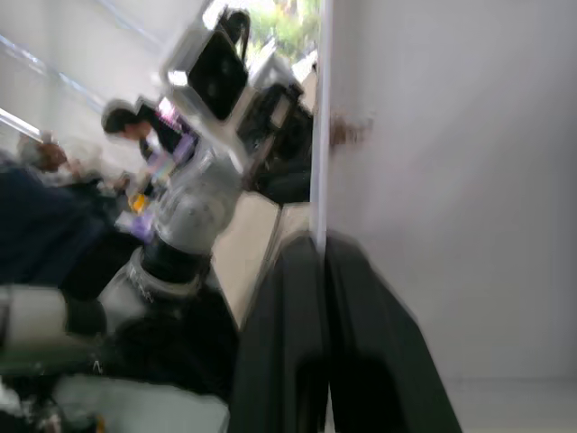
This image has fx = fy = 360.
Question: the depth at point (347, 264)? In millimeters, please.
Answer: 74 millimeters.

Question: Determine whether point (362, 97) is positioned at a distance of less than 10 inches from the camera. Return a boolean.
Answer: True

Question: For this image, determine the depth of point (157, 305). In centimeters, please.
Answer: 31.3 centimeters.

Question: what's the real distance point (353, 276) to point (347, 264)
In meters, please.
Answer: 0.004 meters.

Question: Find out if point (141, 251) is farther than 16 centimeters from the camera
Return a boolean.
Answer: True

